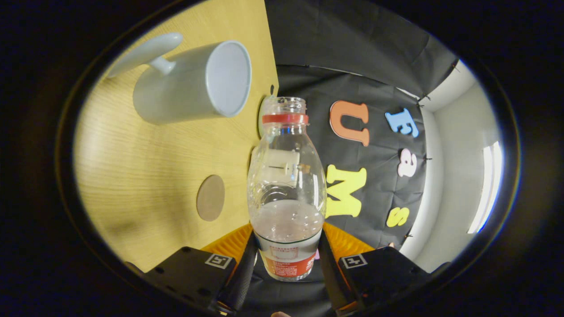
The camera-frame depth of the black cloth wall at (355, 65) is 0.770m.
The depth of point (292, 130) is 0.096m.
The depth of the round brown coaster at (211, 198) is 0.315m.
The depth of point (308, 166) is 0.094m.
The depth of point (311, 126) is 0.827m.
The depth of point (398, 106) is 0.903m.
